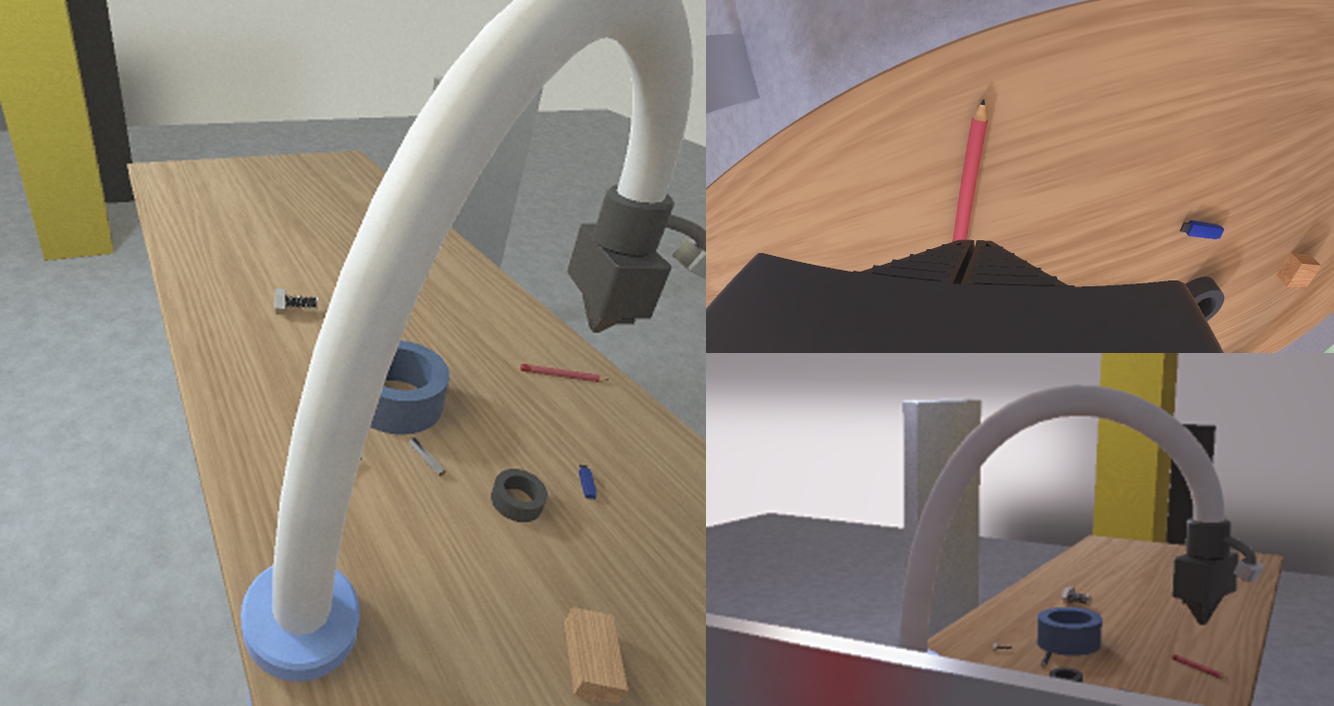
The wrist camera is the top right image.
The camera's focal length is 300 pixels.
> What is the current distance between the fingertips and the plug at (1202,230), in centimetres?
17.7 centimetres
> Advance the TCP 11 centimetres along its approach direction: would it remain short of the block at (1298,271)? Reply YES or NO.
NO
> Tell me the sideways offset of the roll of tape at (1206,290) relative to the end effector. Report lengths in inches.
right by 6.9 inches
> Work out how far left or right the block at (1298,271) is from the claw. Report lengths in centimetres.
right by 30.8 centimetres
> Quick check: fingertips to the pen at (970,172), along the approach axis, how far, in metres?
0.072 metres
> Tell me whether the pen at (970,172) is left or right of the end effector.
left
